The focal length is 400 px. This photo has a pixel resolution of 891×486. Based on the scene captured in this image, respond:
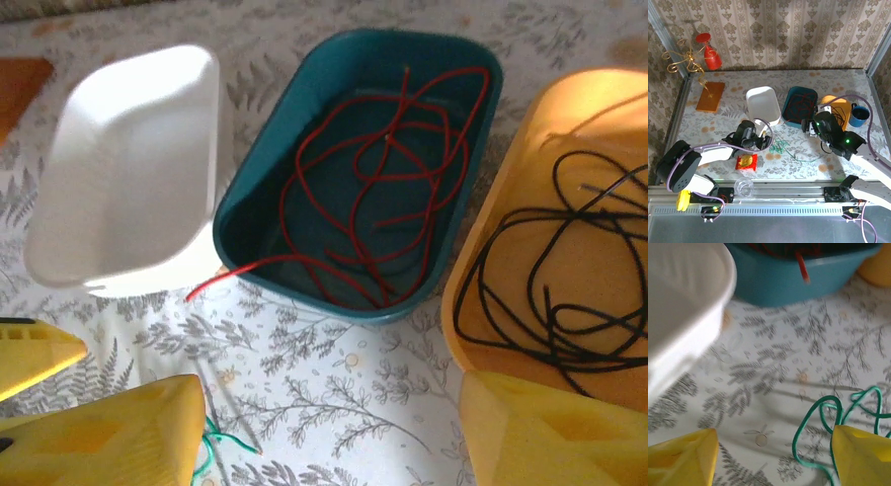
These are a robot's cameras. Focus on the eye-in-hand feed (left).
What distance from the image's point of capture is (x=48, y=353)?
0.258 m

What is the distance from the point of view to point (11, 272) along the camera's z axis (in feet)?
1.273

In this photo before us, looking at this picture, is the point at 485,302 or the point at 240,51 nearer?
the point at 485,302

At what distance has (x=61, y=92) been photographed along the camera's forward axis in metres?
0.503

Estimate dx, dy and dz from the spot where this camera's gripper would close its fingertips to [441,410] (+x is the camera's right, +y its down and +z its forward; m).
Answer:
(0.075, 0.075, 0.166)

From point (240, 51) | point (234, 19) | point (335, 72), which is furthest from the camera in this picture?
point (234, 19)

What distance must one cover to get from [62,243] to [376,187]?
27.5cm

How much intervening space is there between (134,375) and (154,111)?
281mm

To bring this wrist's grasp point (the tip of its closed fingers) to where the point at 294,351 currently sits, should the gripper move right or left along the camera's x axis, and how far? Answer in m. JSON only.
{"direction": "left", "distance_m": 0.026}

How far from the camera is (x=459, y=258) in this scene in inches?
9.22

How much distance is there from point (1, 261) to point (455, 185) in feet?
1.465

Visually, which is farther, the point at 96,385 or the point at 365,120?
the point at 365,120

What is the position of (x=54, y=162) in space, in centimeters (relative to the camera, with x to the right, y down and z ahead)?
(-24.5, -7.2, 35.2)

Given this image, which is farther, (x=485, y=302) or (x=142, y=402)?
(x=485, y=302)

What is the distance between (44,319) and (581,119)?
488mm

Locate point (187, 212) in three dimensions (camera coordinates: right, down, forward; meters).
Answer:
(-0.131, -0.029, 0.372)

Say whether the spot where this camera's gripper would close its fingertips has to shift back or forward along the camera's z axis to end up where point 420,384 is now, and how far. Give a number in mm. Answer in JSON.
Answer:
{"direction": "forward", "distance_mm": 176}

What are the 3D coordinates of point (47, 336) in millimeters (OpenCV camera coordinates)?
(-186, 63, 260)

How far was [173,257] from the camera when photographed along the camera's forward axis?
0.904 feet

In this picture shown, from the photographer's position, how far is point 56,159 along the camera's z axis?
35.4 cm

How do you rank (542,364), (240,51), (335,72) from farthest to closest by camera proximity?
(240,51) > (335,72) > (542,364)

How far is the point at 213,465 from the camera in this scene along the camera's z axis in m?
0.272

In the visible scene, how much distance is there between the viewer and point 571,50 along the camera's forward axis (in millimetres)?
367

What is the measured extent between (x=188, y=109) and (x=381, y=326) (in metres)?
0.313

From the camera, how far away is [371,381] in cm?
27.6

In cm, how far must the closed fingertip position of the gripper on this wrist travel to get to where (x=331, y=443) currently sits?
19.8

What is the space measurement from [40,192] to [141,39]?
29.2 cm
